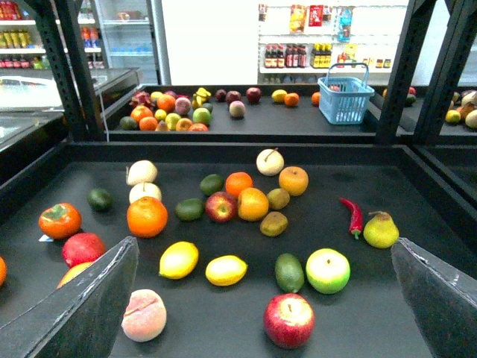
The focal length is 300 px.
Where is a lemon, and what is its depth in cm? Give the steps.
Position in the image: (179, 259)
Edge pixels: (176, 279), (180, 241)
Size in the image = sqrt((180 - 176)^2 + (279 - 241)^2) = 38 px
Physical size: about 7.7 cm
Depth = focal length * physical size / size in the image = 300 * 7.7 / 38 = 60.8 cm
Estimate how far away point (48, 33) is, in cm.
83.8
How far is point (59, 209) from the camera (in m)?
0.702
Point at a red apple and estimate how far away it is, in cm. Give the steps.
Position in the image: (288, 316)
Edge pixels: (264, 321), (314, 321)
Size in the image = 314 - 264 = 50 px
Physical size: about 8.0 cm
Depth = focal length * physical size / size in the image = 300 * 8.0 / 50 = 48.0 cm
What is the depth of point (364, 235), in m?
0.710
